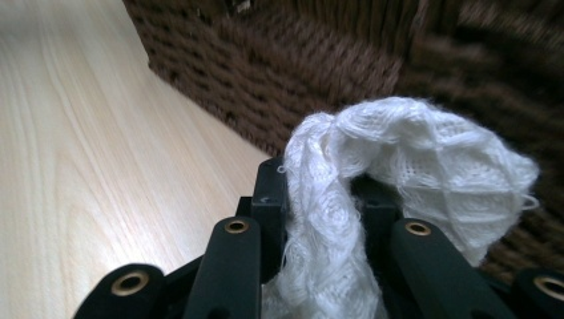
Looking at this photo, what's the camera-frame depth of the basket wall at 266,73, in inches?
The distance between the lens and the basket wall at 266,73 is 5.0 inches.

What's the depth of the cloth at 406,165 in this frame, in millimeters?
The depth of the cloth at 406,165 is 77 millimeters.

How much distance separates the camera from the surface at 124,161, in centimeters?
The range from the camera to the surface at 124,161 is 17.1 centimeters.

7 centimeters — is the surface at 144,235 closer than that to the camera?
No

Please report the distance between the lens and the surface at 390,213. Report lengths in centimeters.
The surface at 390,213 is at a depth of 7.5 centimeters.

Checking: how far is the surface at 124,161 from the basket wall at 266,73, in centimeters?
The surface at 124,161 and the basket wall at 266,73 are 10.5 centimeters apart.

